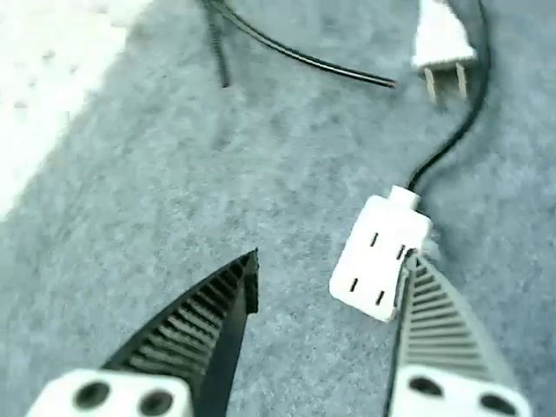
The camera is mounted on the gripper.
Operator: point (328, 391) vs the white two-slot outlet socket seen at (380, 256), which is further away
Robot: point (328, 391)
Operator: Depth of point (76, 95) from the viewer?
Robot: about 21.4 cm
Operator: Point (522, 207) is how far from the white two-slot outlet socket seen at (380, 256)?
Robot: about 6.7 cm
